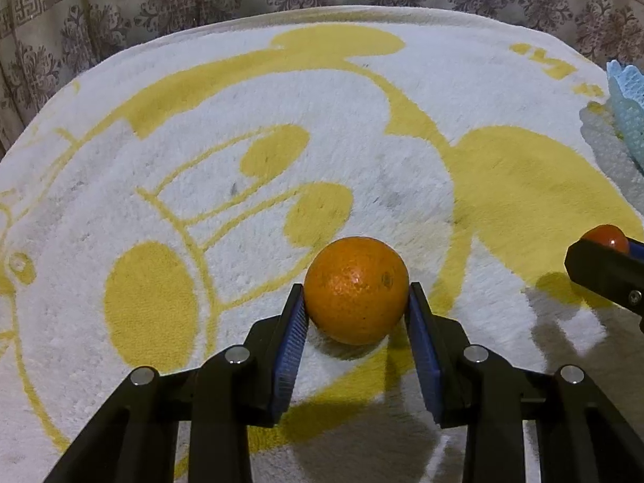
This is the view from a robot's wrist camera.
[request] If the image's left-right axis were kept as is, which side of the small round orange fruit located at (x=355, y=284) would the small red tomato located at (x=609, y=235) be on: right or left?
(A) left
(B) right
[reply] B
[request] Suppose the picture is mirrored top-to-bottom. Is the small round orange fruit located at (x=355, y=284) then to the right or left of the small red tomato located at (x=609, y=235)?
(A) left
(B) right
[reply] A
